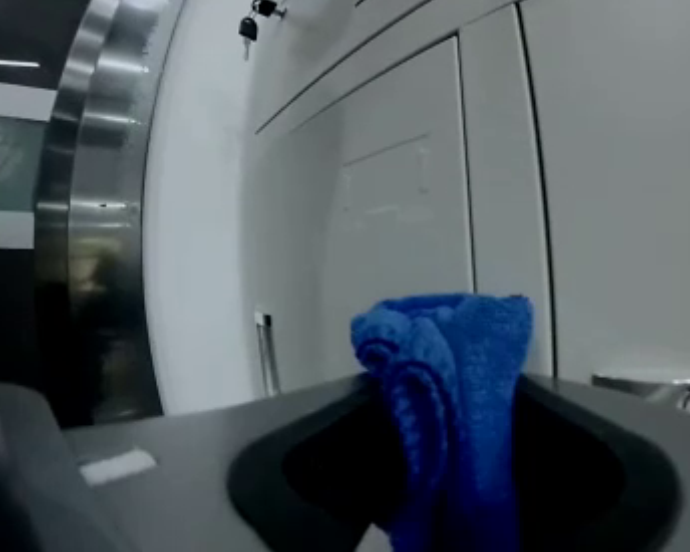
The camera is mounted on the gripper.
If I'm looking through this camera, how far away is the surface at [576, 191] in millimeters? Just the number. 68
If I'm looking through this camera, how far away is the surface at [237, 382] in millimeters? Just the number. 399
If I'm looking through this camera, how far away is the surface at [622, 63] in millimeters? Just the number. 49
If I'm looking through this camera, how far away is the surface at [354, 239] in millimeters? Just the number. 158
If I'm looking through this camera, how far away is the surface at [315, 255] in millimeters? Just the number. 192
